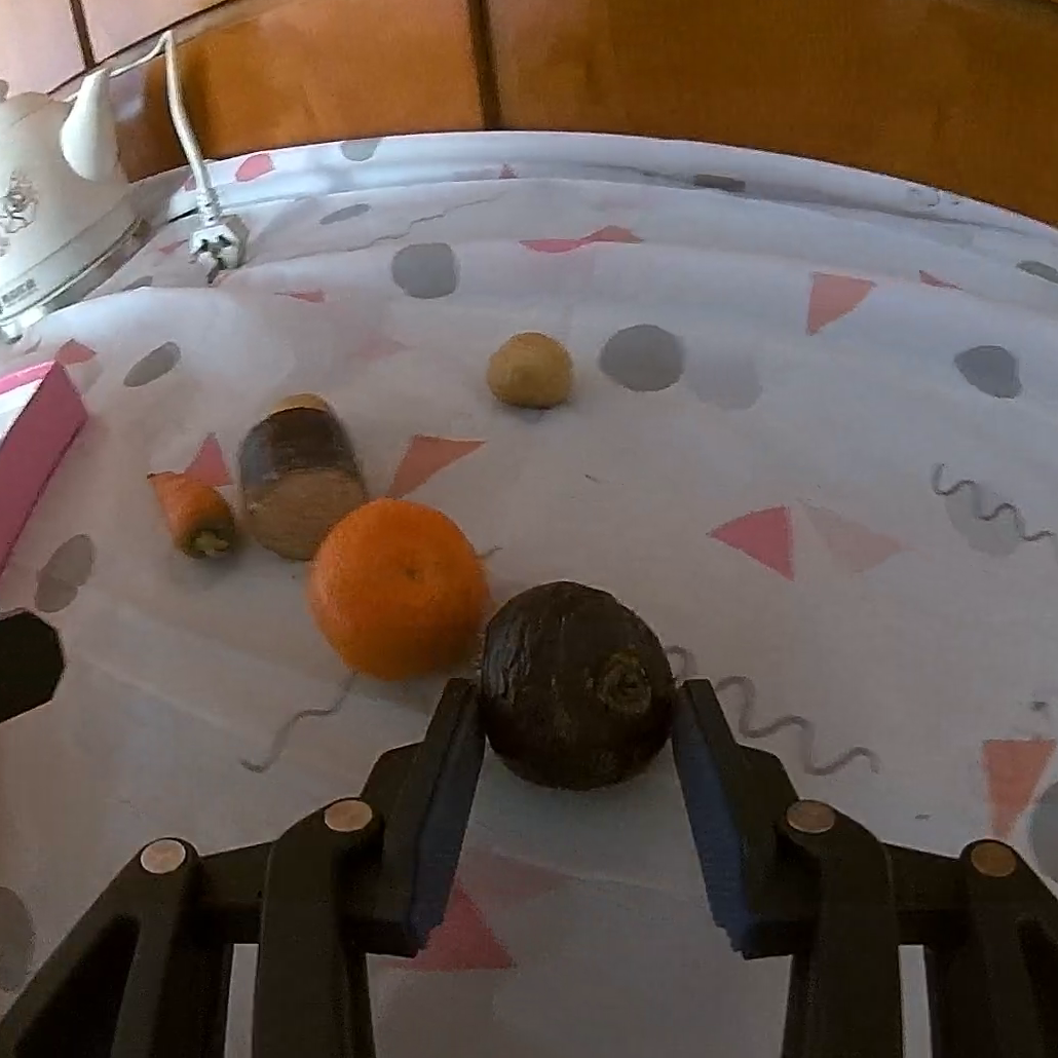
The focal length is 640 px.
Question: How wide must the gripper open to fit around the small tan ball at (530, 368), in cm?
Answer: Approximately 3 cm.

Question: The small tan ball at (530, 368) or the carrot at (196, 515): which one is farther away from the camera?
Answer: The farther one is the small tan ball.

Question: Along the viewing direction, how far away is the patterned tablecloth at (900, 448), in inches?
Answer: About 7 in from the camera.

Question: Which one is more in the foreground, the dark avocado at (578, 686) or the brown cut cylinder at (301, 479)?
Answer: the dark avocado

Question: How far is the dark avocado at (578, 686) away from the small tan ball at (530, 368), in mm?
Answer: ~114 mm

